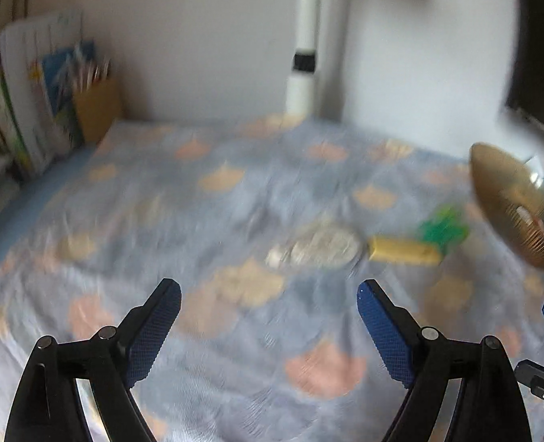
d(the spot at pixel 145,155, the tan cylinder near 405,251) (cm)	36
more distant of the tan cylinder near 405,251 / the tan pencil holder near 98,108	tan pencil holder
distance from camera to the spot at pixel 237,170 (cm)	29
d_depth(the white lamp post near 304,66, the green spiky toy near 445,229) (cm)	6
point-to-point distance the white lamp post near 304,66–the green spiky toy near 445,229 (cm)	26
lens-to-spot at pixel 203,398 distance (cm)	13
